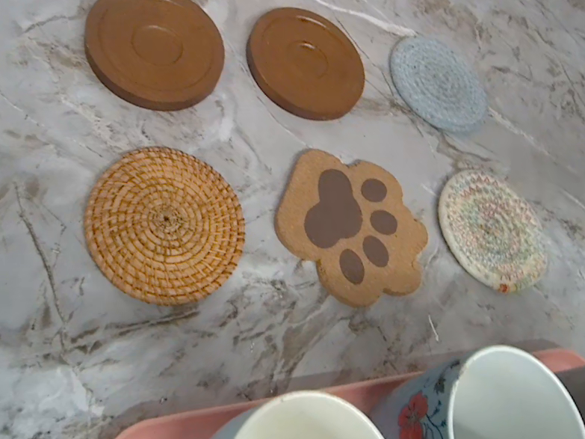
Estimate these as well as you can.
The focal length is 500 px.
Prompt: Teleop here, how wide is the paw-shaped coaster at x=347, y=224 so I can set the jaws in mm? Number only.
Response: 125

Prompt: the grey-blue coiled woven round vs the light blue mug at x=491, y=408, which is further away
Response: grey-blue coiled woven round

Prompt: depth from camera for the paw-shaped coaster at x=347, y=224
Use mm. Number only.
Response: 380

